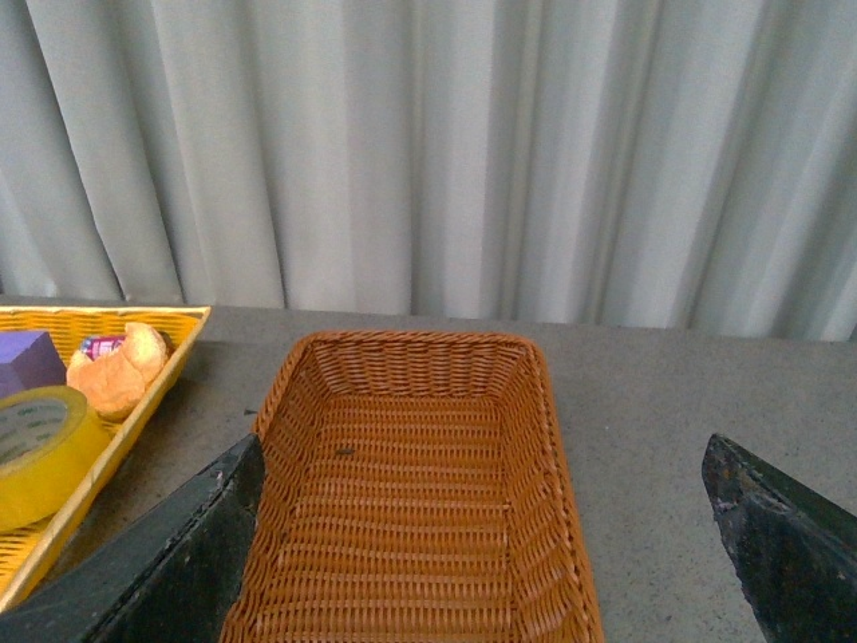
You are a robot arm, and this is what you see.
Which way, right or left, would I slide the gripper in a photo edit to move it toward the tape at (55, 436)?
Left

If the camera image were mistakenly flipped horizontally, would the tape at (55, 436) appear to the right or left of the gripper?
Right

